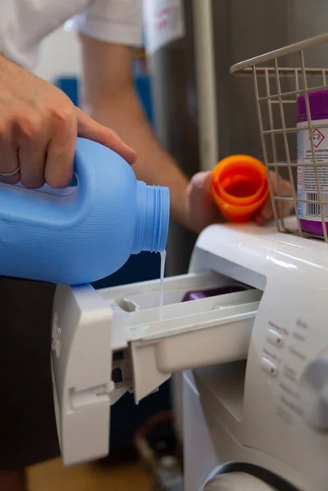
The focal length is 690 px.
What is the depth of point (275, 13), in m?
0.854
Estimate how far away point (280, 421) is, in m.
0.546
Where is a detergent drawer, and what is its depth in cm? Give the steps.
Pixel: (137, 347)
Endpoints: (55, 396), (245, 286)
Size in pixels = √((245 - 55)² + (396 - 286)²) = 220 px
Real size ≈ 17.7 cm
Depth = focal length × real size / size in pixels = 690 × 17.7 / 220 = 55.5 cm
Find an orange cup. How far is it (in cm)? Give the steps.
Pixel: (239, 186)
Endpoints: (237, 221), (242, 155)
Size in pixels = √((242 - 237)² + (221 - 155)²) = 66 px
Real size ≈ 6.9 cm
Depth = focal length × real size / size in pixels = 690 × 6.9 / 66 = 72.1 cm
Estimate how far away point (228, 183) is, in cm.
72.2
